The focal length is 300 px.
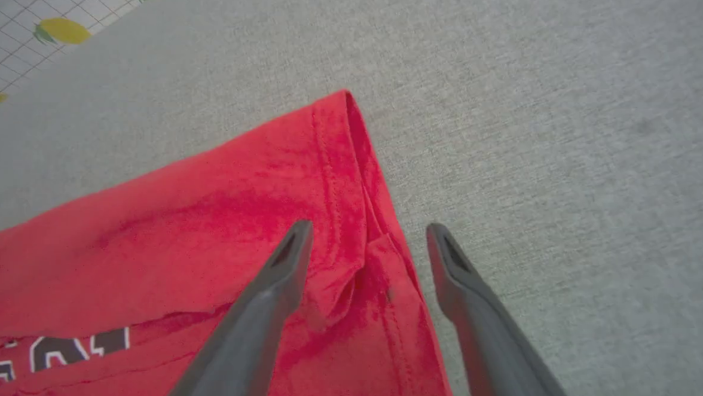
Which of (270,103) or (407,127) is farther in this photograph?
(270,103)

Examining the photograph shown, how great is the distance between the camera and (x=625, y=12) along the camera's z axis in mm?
126

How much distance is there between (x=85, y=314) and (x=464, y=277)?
0.20 m

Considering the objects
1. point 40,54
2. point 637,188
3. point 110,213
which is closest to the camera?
point 637,188

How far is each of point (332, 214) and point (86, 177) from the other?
19.1 cm

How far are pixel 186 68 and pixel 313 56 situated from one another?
3.95 inches

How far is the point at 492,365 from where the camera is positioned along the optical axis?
0.06 meters

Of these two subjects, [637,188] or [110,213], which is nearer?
[637,188]

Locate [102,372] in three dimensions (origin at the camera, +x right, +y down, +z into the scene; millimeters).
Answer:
(-126, 88, 145)

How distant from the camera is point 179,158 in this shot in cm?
17.9

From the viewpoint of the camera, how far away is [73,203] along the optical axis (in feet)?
0.59

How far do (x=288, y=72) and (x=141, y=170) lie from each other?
111 mm

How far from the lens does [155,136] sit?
0.19m

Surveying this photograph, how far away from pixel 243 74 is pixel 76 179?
0.470ft

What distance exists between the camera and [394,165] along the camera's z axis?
134 millimetres

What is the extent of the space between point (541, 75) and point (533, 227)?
6.9 cm

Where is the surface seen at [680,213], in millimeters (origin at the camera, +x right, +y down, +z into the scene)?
(118, 5, 99)

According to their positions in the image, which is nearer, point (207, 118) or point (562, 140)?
point (562, 140)

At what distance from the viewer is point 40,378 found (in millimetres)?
155

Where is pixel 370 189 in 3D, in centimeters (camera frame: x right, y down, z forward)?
(0.8, -0.4, 13.0)

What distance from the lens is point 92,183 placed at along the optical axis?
0.20 metres

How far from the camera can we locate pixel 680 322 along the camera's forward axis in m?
0.09

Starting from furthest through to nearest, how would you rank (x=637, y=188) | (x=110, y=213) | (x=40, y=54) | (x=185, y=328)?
(x=40, y=54) > (x=110, y=213) > (x=185, y=328) > (x=637, y=188)
